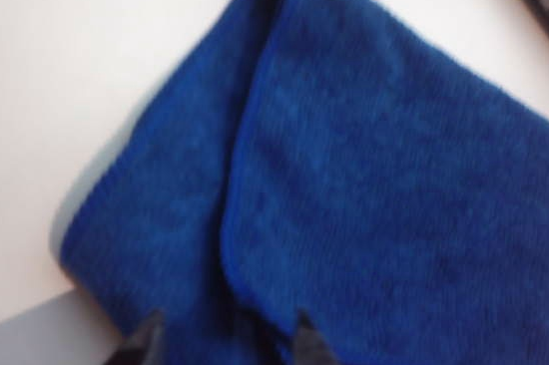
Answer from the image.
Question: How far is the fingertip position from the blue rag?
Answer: ~72 millimetres

